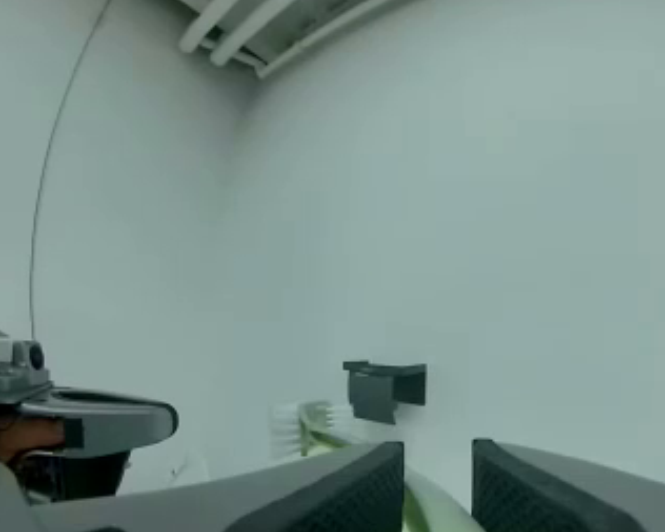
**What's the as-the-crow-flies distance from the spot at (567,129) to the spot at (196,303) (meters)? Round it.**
1.54 m.

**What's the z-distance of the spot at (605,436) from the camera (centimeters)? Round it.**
38 cm.

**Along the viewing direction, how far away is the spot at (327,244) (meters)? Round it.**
1.03 m.

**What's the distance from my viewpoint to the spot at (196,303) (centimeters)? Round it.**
149 cm.

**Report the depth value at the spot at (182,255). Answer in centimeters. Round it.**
148 cm.

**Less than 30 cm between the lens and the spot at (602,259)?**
No.

